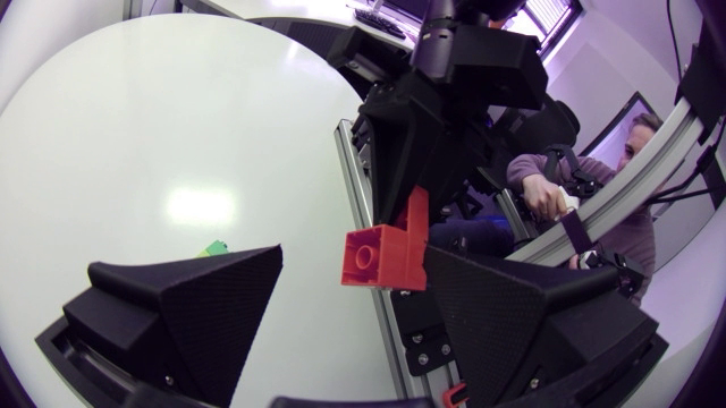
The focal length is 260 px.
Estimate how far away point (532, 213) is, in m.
0.60
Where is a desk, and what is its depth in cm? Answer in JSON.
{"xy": [170, 113], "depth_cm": 35.0}
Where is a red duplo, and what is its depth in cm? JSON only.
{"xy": [380, 252], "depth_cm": 12.7}
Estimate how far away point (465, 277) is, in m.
0.08
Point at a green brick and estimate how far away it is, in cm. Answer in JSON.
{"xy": [213, 246], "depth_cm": 24.5}
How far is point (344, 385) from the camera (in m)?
0.23
